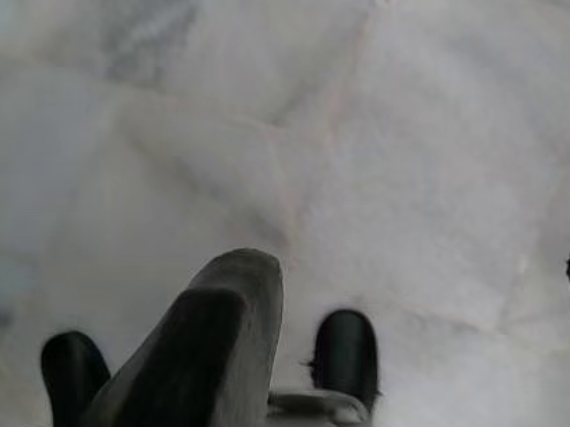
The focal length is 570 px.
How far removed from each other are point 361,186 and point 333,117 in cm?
8.5

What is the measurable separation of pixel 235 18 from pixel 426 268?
359 millimetres

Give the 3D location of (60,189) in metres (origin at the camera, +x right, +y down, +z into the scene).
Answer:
(-0.255, -0.028, 0.673)

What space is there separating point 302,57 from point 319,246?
0.22 m

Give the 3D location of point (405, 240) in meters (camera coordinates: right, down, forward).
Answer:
(0.137, 0.031, 0.626)

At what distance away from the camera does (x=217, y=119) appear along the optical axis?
25.82 inches

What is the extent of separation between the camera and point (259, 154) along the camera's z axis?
64.9cm

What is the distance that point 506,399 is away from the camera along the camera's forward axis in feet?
1.97

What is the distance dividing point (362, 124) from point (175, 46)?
0.23 metres

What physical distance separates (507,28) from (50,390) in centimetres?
65.9

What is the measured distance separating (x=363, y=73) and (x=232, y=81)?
0.494 ft

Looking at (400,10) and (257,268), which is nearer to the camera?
(257,268)

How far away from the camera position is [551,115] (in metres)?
0.61

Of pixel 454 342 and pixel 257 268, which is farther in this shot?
pixel 454 342

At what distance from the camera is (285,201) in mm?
641

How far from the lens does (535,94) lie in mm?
616

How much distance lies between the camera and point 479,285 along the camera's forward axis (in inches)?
24.26

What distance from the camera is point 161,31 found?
66.1 cm

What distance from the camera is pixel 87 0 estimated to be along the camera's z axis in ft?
2.19

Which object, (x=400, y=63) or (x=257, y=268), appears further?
(x=400, y=63)

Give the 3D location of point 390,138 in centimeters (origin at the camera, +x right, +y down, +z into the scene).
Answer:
(12.0, -8.6, 63.2)
